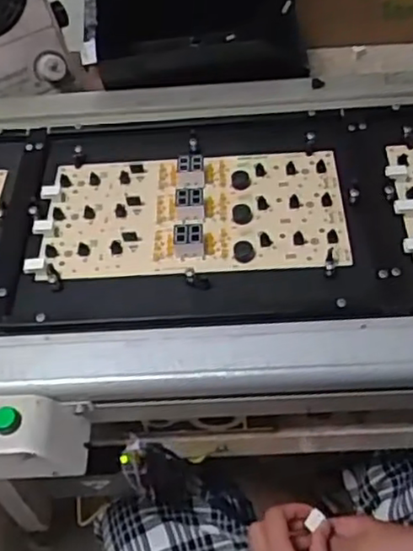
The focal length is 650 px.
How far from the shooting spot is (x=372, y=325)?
485 millimetres

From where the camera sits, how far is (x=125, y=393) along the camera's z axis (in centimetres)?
48.5

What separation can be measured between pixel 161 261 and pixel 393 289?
0.616 ft

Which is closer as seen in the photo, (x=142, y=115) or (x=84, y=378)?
(x=84, y=378)

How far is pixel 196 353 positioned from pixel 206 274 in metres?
0.08

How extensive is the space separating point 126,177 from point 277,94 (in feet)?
0.58

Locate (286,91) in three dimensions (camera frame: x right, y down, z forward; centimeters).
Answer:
(8.1, -18.6, 64.5)

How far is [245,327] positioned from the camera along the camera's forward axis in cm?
49.5

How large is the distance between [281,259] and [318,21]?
1.414 ft

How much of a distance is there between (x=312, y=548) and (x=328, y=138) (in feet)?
1.22

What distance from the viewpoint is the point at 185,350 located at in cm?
48.3

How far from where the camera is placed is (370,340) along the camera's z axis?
476 mm

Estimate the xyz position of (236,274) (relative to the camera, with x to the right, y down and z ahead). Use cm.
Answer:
(2.4, -0.1, 53.3)

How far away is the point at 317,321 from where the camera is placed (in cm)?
49.6

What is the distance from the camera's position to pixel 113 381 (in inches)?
18.89

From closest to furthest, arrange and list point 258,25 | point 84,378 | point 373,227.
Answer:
point 84,378 → point 373,227 → point 258,25

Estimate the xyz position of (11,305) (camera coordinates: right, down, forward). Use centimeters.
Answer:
(-15.3, 2.2, 52.1)

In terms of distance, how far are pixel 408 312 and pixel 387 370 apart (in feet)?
0.16

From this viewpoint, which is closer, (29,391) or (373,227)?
(29,391)

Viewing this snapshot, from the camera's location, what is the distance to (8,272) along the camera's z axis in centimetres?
54.2

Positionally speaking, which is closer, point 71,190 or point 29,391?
point 29,391

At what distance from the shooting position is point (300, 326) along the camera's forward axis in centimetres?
49.4

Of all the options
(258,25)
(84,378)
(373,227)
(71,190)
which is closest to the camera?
(84,378)
